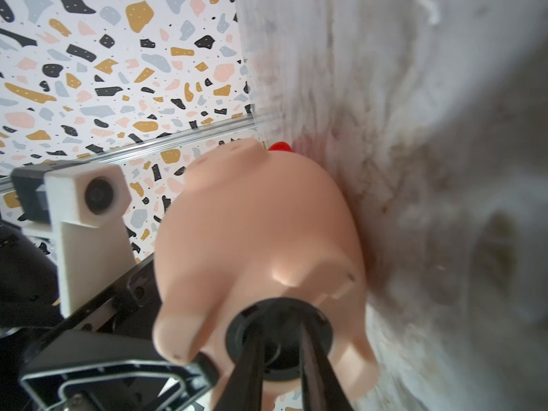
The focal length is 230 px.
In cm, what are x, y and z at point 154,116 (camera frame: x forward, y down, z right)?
(68.8, -24.3, -34.9)

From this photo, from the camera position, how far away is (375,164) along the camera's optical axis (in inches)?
3.37

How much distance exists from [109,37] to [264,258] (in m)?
0.592

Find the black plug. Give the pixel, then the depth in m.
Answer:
(278, 334), 0.090 m

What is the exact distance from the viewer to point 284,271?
78 mm

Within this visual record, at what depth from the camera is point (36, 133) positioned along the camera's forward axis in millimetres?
629

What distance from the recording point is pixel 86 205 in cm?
13.0

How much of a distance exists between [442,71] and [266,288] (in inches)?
2.93

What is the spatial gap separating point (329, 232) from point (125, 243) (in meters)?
0.157

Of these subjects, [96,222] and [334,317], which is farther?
[96,222]

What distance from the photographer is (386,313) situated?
0.109 m

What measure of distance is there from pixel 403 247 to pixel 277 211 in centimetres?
4.7

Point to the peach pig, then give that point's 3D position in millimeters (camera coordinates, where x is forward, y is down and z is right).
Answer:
(260,231), at (83, 9, -5)

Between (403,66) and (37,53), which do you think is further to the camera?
(37,53)

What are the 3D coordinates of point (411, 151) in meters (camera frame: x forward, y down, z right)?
(0.065, -0.015, 0.040)

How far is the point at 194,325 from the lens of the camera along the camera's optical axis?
0.261 ft

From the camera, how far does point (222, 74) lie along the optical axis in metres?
0.607

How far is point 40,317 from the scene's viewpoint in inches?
6.79

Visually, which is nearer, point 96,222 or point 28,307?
point 96,222
